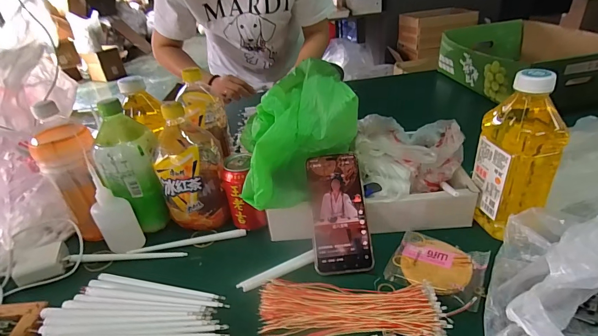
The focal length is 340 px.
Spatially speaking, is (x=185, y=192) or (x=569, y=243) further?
(x=185, y=192)

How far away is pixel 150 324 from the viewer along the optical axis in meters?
0.394

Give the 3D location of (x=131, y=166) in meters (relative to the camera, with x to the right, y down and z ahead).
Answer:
(-0.244, -0.002, 0.496)

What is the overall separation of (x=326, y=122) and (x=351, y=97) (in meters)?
0.041

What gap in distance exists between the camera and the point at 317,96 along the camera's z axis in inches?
16.29

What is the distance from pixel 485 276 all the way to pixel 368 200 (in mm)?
169

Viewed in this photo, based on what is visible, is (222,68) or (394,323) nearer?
(394,323)

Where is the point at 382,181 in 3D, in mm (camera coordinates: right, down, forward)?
(119, 19, 483)

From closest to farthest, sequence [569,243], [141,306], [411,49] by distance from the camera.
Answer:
1. [569,243]
2. [141,306]
3. [411,49]

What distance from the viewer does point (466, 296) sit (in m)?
0.393

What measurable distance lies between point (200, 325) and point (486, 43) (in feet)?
3.892

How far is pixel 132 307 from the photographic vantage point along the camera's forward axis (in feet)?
1.403

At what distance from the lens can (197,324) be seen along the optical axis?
0.393 meters

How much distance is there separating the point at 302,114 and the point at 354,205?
14.8cm

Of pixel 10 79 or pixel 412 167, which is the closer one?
pixel 412 167

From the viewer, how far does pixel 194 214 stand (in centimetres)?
53.4

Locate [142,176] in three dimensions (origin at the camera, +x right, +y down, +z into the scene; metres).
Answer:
(-0.236, 0.013, 0.511)

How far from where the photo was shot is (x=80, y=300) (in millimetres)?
451

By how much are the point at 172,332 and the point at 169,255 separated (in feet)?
0.525

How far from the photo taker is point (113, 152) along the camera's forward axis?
481mm

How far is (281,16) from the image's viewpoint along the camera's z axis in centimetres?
95.2

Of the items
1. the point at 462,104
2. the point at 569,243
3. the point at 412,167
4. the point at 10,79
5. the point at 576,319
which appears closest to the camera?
the point at 569,243

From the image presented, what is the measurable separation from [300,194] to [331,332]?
18.8cm
